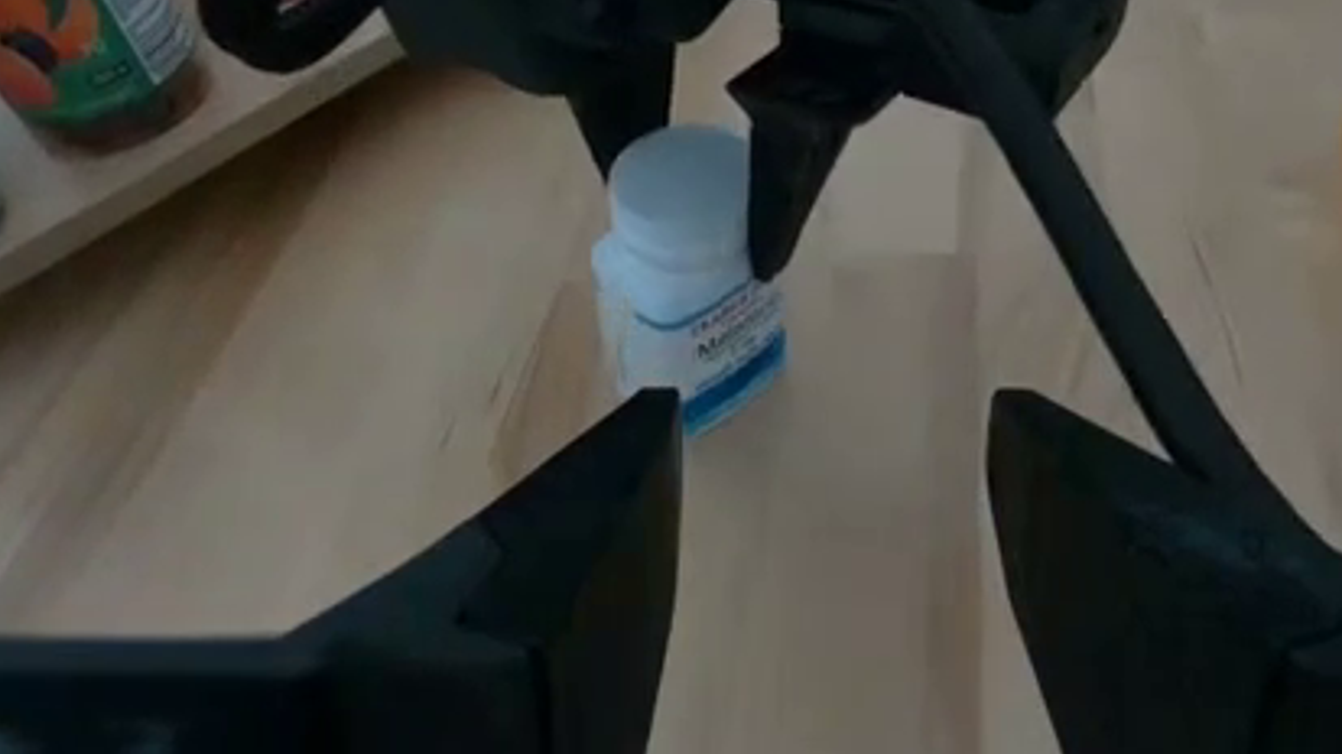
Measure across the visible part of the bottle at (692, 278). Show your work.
True size ~ 4.1 cm
Edges: (600, 299), (750, 266)
Size in pixels = sqrt((750 - 600)**2 + (299 - 266)**2) = 154 px
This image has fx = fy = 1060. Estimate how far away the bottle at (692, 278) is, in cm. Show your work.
Depth = focal length * true size / size in pixels = 1060 * 4.1 / 154 = 28.2 cm
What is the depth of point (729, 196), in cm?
26.3
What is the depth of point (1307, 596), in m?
0.065
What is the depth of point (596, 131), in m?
0.273
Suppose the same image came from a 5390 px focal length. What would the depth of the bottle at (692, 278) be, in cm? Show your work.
Depth = focal length * true size / size in pixels = 5390 * 4.1 / 154 = 143.5 cm
